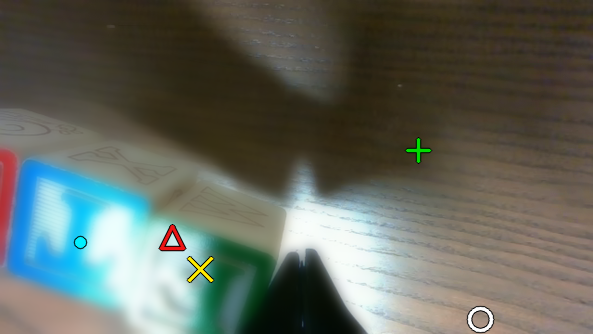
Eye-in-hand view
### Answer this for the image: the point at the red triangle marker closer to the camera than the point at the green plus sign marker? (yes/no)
Yes.

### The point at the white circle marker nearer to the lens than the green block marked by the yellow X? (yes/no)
No.

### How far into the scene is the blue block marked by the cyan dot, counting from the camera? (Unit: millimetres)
79

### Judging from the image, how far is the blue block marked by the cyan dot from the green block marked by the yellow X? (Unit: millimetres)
33

